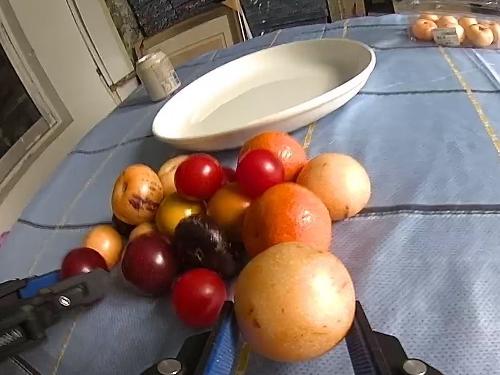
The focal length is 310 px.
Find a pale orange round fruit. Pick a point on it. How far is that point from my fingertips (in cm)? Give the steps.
Where the fingertips would meet: pixel (293, 317), depth ≈ 12.9 cm
Pale orange round fruit: pixel (294, 302), depth ≈ 9.5 cm
Forward = object depth - fingertip depth = 9.5 - 12.9 = -3.4 cm
Right of the fingertips ≈ 0.0 cm
Down from the fingertips ≈ -1.5 cm
Total distance = sqrt(forward^2 + right^2 + down^2) = sqrt((-3.4)^2 + 0.0^2 + (-1.5)^2) = 3.7 cm
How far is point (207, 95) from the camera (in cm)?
37.6
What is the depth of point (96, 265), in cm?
17.7
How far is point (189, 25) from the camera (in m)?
1.170
